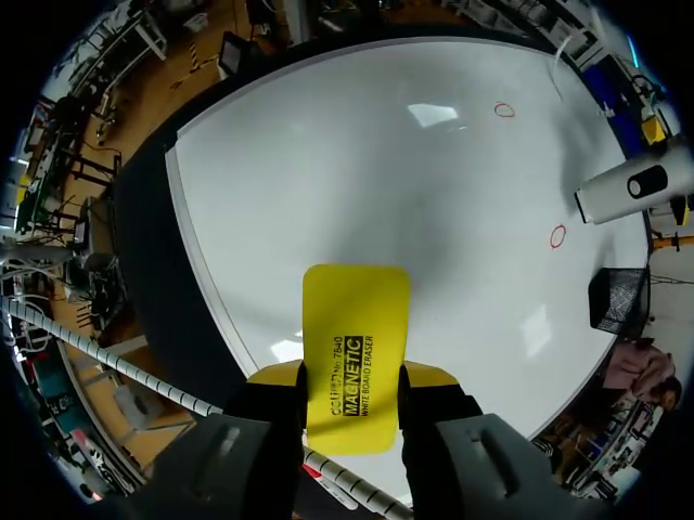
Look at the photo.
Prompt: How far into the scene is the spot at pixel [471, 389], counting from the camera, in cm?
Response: 18.1

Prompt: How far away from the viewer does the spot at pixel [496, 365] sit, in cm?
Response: 18.2

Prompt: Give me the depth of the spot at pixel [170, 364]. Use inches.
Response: 7.0

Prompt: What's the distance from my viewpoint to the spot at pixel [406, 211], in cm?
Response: 18.0

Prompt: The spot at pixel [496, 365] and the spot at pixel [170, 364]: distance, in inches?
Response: 13.7

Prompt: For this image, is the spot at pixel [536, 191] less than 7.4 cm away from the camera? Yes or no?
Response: No

